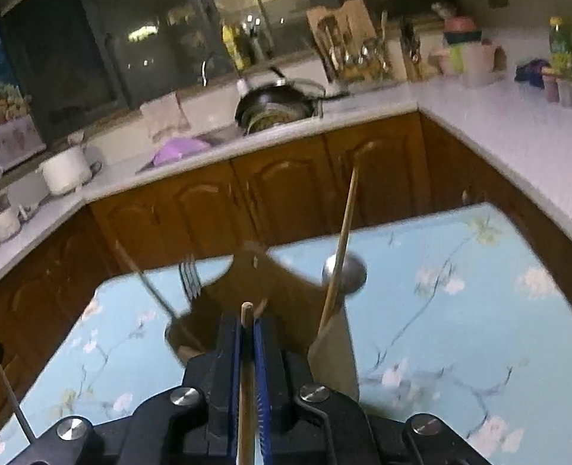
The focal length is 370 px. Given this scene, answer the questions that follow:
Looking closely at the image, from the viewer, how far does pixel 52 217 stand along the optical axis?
1323mm

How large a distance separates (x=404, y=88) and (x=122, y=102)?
1.576 meters

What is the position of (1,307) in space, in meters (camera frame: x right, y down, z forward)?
(-0.930, 0.258, 0.922)

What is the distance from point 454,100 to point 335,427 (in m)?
1.198

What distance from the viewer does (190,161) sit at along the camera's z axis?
1.342 metres

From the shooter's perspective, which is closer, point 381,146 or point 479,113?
point 479,113

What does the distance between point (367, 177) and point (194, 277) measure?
1078mm

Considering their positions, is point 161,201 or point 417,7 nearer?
point 161,201

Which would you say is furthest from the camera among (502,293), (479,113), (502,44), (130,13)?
(130,13)

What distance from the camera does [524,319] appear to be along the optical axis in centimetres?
34.7

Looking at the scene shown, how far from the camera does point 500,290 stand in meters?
0.400

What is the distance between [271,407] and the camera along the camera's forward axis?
73mm

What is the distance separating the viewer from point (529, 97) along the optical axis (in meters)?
0.882

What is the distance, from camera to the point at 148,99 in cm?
191.9

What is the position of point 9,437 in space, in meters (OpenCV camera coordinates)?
(-0.391, 0.308, 0.356)

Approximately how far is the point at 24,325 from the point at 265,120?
1166 millimetres

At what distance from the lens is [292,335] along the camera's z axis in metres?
0.318

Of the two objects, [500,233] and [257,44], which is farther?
[257,44]

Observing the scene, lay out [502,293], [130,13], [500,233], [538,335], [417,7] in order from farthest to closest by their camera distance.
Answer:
1. [130,13]
2. [417,7]
3. [500,233]
4. [502,293]
5. [538,335]

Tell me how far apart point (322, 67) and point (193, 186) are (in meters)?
0.805

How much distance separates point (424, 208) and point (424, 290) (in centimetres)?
98.7

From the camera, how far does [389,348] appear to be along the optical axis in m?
0.386

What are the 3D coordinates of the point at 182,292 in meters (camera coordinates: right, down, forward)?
(-0.180, 0.105, 0.614)
